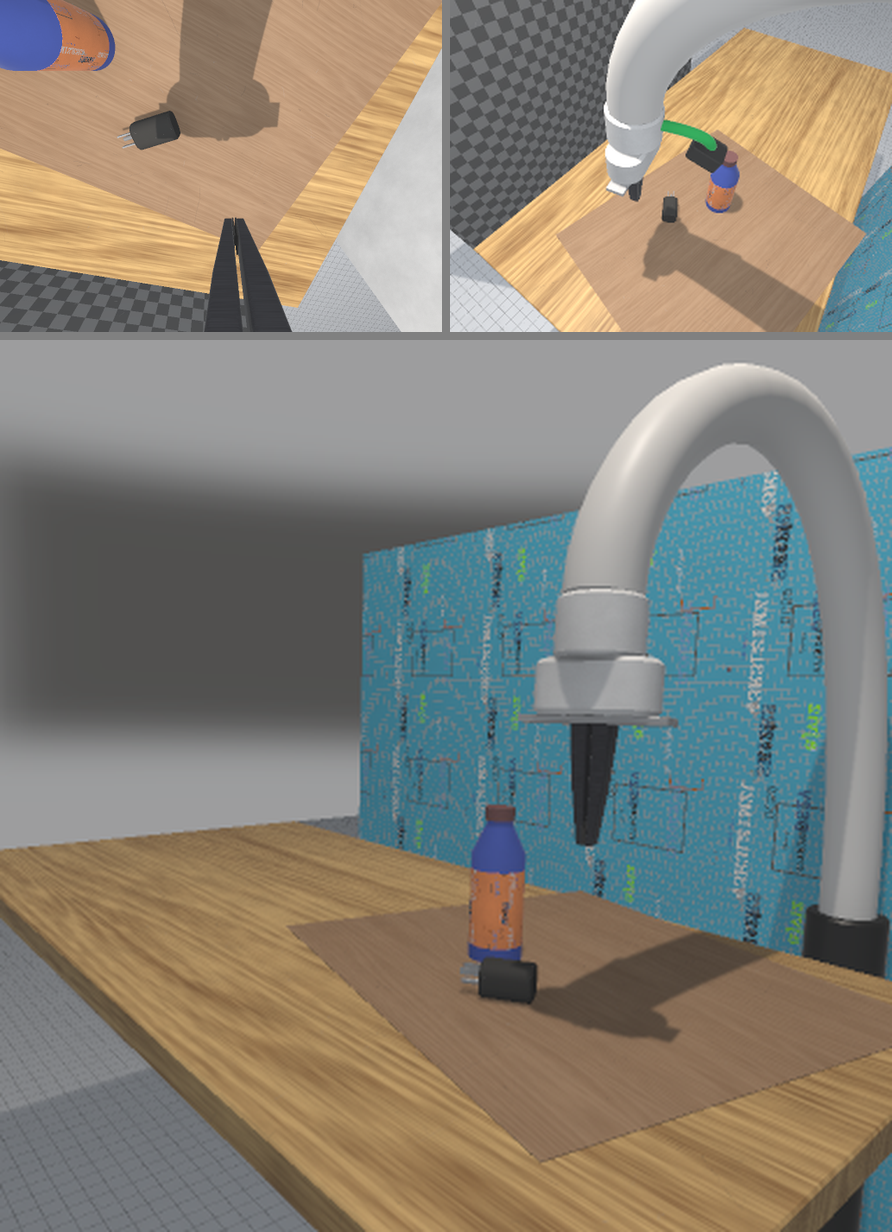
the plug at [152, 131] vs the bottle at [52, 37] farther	plug
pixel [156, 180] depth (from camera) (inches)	12.0
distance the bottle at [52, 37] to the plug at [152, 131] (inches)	4.4
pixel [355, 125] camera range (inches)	11.2
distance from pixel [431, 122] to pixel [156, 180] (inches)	21.7
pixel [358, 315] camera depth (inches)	58.2
